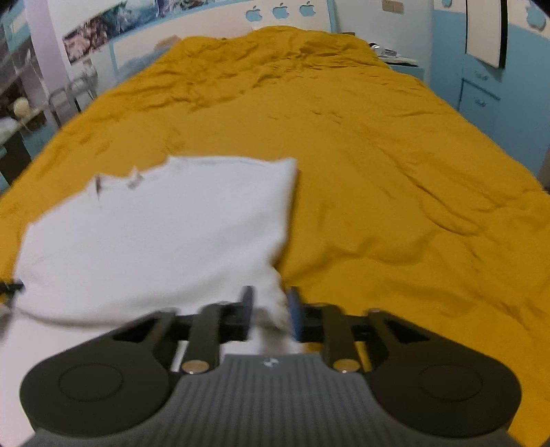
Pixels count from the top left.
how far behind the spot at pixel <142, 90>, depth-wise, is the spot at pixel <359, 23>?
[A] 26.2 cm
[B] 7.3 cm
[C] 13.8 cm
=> [A]
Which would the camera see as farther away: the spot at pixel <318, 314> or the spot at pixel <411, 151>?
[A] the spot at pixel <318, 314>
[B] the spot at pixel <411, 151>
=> [B]
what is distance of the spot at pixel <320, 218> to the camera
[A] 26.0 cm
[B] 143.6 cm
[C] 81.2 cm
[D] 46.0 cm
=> [A]
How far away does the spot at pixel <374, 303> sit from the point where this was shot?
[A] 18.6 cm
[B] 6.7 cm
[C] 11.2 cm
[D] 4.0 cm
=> [A]
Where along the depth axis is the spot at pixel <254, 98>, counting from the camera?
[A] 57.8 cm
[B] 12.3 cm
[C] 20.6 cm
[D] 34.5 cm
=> [A]
